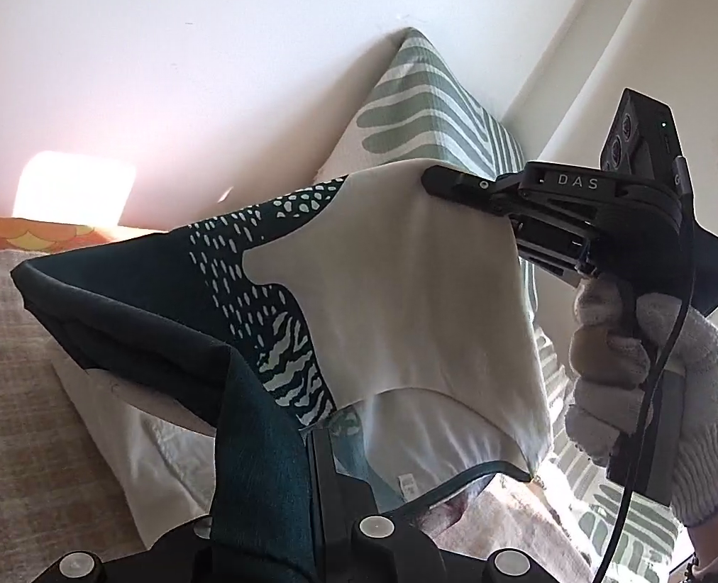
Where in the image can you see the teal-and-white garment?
(372, 312)

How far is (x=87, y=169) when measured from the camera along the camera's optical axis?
0.44 meters

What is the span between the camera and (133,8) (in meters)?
0.35

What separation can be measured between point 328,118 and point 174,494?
2.040ft

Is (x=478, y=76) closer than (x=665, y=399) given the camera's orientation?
No

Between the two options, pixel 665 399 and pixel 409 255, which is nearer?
pixel 665 399

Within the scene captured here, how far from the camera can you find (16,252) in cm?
27.9

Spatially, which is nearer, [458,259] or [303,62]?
[458,259]

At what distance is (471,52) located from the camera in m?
0.78

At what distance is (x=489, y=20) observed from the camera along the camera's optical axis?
744mm

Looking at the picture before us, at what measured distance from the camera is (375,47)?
625 millimetres

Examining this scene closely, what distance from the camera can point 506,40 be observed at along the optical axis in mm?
822

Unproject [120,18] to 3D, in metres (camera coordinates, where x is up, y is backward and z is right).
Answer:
(0.304, -0.351, -0.240)

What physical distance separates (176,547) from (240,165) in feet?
2.01

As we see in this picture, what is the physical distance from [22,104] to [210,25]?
236 mm

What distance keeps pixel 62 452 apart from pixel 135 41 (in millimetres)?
431

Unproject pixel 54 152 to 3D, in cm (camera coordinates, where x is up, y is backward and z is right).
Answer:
(17.1, -39.3, -33.9)

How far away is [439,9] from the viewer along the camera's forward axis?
0.65m
